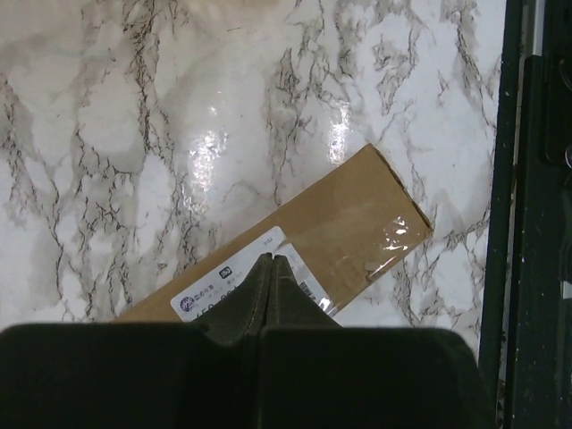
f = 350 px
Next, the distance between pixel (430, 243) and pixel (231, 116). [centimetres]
Roughly 20.1 cm
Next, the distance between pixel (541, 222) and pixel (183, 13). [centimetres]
Roughly 37.3 cm
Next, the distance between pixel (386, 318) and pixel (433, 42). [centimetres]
Roughly 25.8 cm
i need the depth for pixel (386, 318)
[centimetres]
Roughly 29.1 cm
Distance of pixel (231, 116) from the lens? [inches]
Roughly 11.2 in
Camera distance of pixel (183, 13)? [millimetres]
Roughly 285 mm
